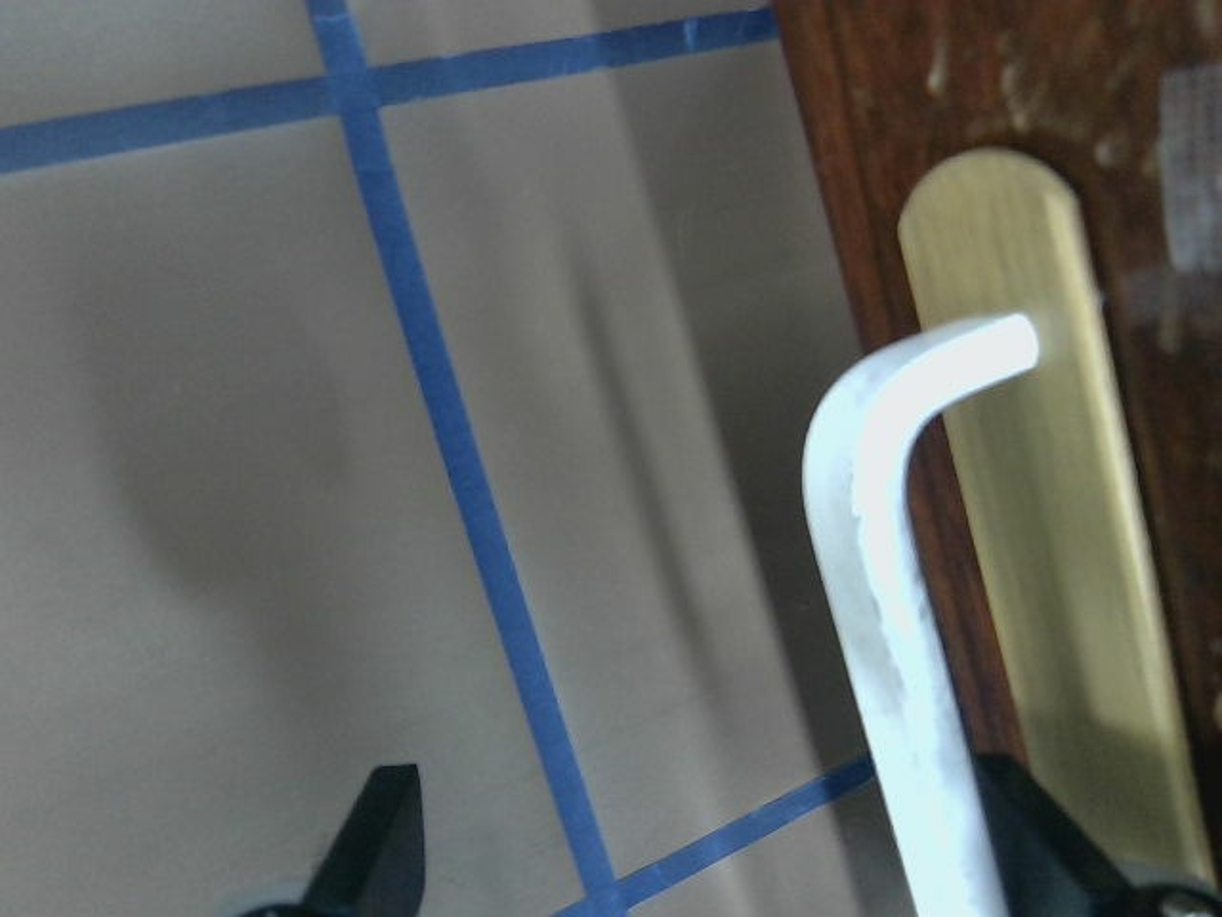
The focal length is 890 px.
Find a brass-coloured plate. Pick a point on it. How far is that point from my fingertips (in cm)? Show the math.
Where the fingertips would meet: pixel (684, 779), depth ≈ 16.0 cm
Brass-coloured plate: pixel (990, 224), depth ≈ 14.8 cm
Forward = object depth − fingertip depth = 14.8 − 16.0 = -1.2 cm
Right of the fingertips ≈ 5.0 cm
Down from the fingertips ≈ -9.7 cm
Total distance = √(forward² + right² + down²) = √((-1.2)² + 5.0² + (-9.7)²) = 11.0 cm
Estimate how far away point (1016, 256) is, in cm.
14.4
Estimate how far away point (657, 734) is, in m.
0.27
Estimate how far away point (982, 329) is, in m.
0.14
